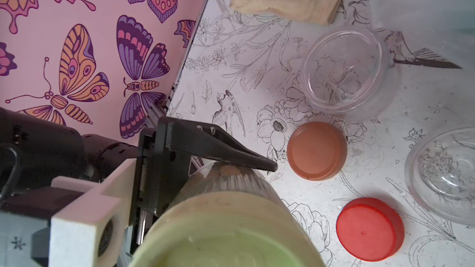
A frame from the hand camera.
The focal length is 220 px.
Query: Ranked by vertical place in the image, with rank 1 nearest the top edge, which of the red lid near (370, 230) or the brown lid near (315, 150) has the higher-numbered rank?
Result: the red lid
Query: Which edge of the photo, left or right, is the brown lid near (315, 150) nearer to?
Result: right
